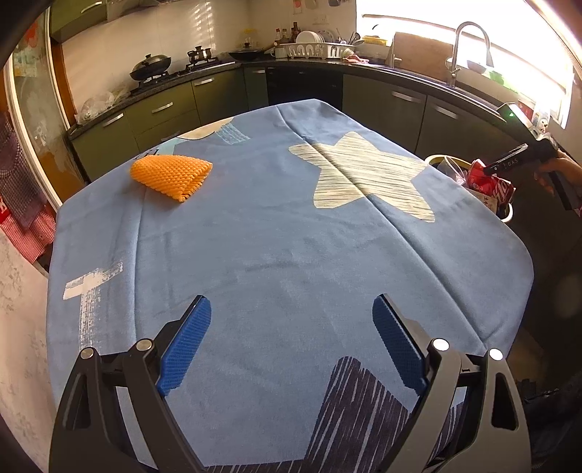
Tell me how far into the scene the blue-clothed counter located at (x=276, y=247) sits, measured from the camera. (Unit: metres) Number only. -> 0.201
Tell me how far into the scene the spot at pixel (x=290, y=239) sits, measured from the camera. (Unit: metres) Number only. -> 0.206
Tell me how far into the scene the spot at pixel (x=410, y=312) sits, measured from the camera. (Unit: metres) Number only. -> 0.150
